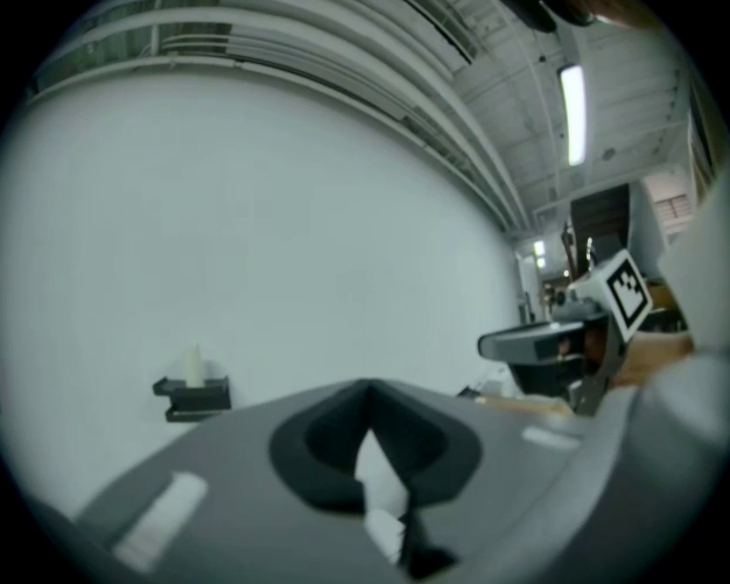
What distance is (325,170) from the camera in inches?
25.82

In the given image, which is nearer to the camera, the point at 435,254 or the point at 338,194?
the point at 338,194

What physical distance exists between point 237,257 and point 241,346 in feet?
0.814

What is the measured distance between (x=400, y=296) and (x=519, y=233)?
3.483 m

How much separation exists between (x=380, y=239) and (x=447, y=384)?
870 millimetres

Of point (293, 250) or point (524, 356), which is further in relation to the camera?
point (293, 250)

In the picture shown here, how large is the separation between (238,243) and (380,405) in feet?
1.802

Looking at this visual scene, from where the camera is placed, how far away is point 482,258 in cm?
156.5

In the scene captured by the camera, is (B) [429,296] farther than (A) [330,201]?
Yes

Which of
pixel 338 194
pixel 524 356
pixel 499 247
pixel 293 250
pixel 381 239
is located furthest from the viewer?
pixel 499 247

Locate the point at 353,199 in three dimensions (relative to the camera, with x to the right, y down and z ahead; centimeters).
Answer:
(-4.9, -40.3, 71.5)

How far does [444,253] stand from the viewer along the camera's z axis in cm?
109.0

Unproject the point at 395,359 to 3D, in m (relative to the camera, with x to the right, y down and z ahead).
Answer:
(0.127, 0.281, 0.693)

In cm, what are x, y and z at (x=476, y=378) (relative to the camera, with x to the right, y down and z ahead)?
(84.0, 65.4, 111.4)

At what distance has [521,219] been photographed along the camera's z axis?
88.21 inches

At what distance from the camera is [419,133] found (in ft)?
3.758

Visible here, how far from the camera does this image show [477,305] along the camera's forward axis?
1.286 meters

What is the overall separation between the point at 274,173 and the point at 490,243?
2361 millimetres

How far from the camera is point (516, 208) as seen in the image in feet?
6.383

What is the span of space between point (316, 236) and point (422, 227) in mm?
678

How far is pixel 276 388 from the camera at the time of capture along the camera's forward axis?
0.429m

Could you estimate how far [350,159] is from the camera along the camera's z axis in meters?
0.754

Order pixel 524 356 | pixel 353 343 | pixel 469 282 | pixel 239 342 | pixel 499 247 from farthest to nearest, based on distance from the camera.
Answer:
pixel 499 247 > pixel 469 282 > pixel 353 343 > pixel 239 342 > pixel 524 356
